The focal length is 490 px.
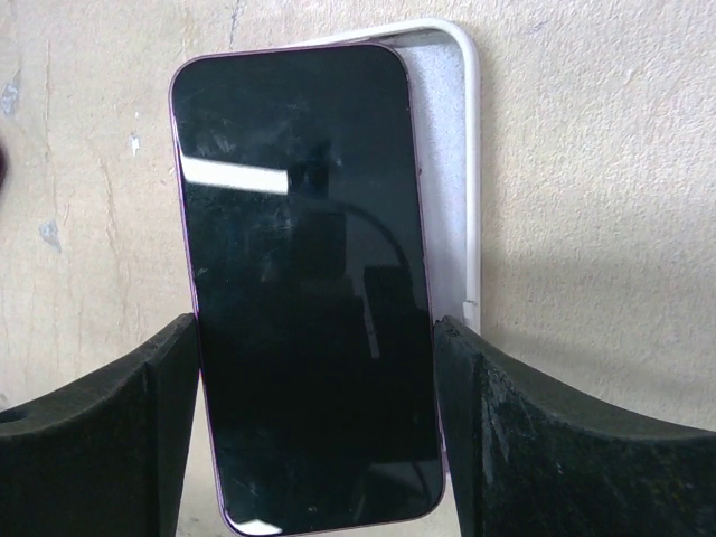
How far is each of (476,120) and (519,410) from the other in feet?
0.305

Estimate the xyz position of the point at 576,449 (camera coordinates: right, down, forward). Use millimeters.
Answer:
(29, 24, 66)

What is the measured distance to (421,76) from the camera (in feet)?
0.496

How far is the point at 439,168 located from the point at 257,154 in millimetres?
57

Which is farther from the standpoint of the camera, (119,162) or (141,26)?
(119,162)

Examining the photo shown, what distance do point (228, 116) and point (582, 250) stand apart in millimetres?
110

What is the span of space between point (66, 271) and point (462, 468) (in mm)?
226

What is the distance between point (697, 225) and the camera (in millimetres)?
134

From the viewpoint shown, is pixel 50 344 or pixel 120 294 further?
pixel 50 344

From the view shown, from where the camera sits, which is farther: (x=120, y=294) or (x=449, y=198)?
(x=120, y=294)

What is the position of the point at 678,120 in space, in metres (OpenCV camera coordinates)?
(0.082, -0.038, 0.130)

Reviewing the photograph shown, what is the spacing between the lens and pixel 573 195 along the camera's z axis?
0.473 feet

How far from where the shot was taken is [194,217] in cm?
14.1

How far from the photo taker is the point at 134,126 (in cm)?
20.2

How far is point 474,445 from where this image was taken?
10.9 cm

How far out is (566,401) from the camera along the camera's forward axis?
0.086m

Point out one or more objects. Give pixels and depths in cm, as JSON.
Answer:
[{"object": "white phone case", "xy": [463, 168], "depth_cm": 15.4}, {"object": "dark screen", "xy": [305, 280], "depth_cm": 14.5}]

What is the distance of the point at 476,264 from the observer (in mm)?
160
